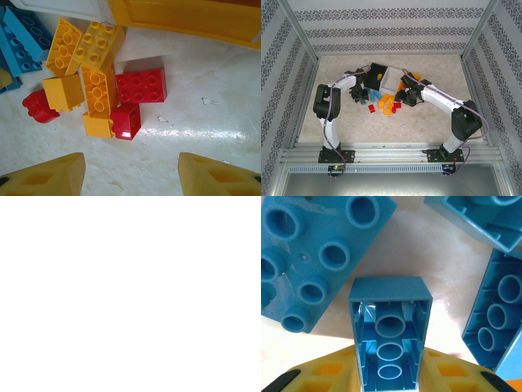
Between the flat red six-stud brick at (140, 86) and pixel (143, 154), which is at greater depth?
pixel (143, 154)
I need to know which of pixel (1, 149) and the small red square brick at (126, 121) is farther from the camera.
pixel (1, 149)
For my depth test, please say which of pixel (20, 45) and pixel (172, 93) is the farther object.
pixel (20, 45)
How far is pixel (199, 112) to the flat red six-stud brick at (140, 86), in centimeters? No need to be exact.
7 centimetres
